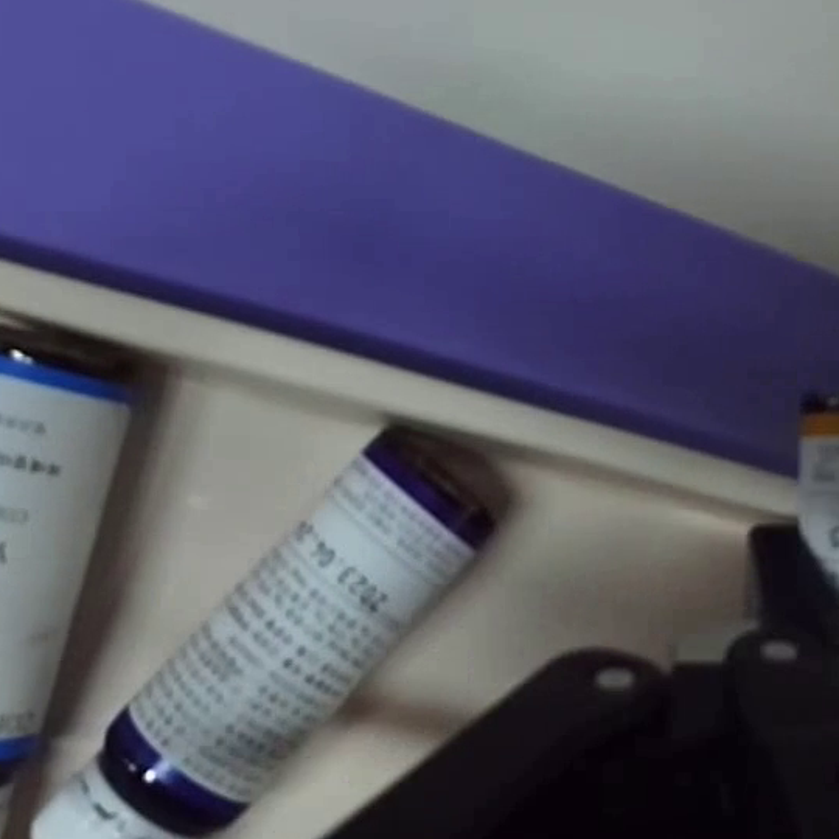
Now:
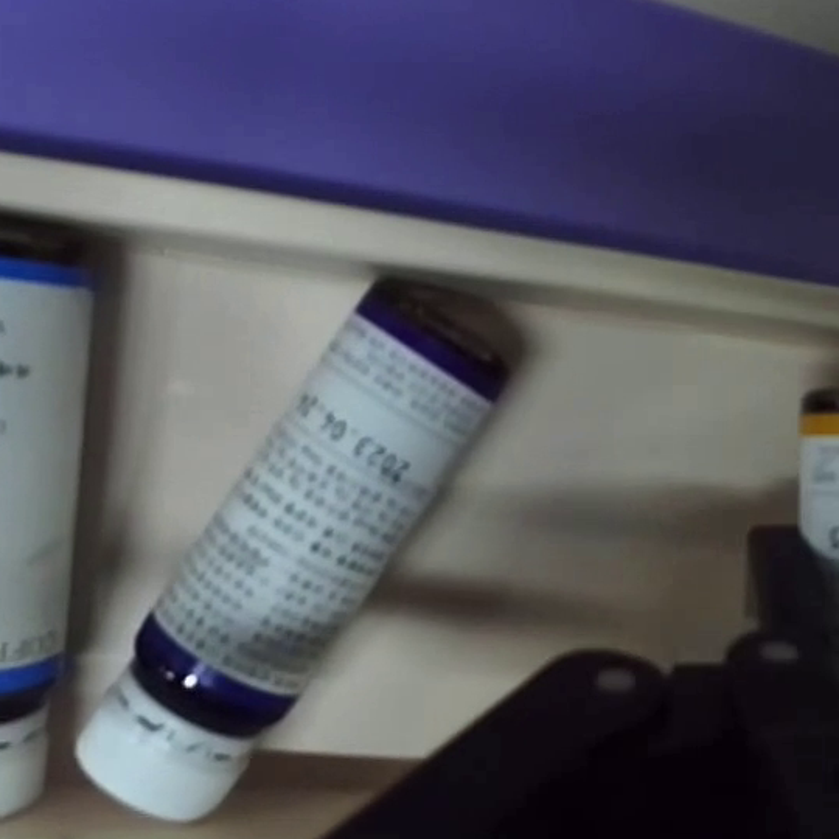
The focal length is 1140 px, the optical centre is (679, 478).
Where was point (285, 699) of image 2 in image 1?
[236, 806]
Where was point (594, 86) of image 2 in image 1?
[611, 279]
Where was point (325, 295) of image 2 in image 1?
[338, 436]
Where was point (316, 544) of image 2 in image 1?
[288, 660]
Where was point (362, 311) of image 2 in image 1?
[368, 454]
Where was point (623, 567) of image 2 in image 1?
hidden
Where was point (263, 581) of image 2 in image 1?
[234, 690]
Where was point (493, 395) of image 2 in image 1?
[476, 543]
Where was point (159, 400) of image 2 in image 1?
[173, 510]
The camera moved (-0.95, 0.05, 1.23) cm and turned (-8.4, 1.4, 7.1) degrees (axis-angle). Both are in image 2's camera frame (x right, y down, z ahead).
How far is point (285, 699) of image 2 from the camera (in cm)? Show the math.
In image 1: (236, 806)
Lens distortion: small
With the camera's turn undone = (236, 806) rotated by (8.4, -1.4, -7.1) degrees = (252, 686)
Shift in x = 252 − 285 = -33 px
Pixels from centre = 252 − 679 = -427 px
Depth = (focal length × move right − pixels from centre × move ahead) ÷ shift = (1140 × (-0.95) − (-427) × 1.23) ÷ (-33) = (-1083 − (-525.21)) ÷ (-33) = -557.79 ÷ (-33) = 16.9 cm
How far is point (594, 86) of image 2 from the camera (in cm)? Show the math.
In image 1: (611, 279)
Lens distortion: small
With the camera's turn undone = (611, 279) rotated by (8.4, -1.4, -7.1) degrees = (544, 113)
Shift in x = 544 − 594 = -50 px
Pixels from centre = 544 − 679 = -135 px
Depth = (focal length × move right − pixels from centre × move ahead) ÷ shift = (1140 × (-0.95) − (-135) × 1.23) ÷ (-50) = (-1083 − (-166.05)) ÷ (-50) = -916.95 ÷ (-50) = 18.3 cm
